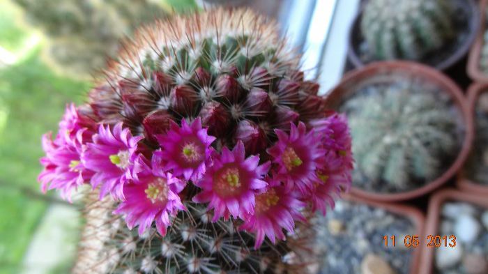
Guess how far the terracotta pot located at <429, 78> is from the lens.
Roughly 333 millimetres
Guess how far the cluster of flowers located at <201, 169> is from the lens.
Roughly 181 millimetres
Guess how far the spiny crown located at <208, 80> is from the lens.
Roughly 197 millimetres
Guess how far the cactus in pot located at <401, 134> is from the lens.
Roughly 304 millimetres
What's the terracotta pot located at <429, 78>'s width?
Roughly 78 millimetres
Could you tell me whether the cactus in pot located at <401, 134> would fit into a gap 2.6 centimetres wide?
No
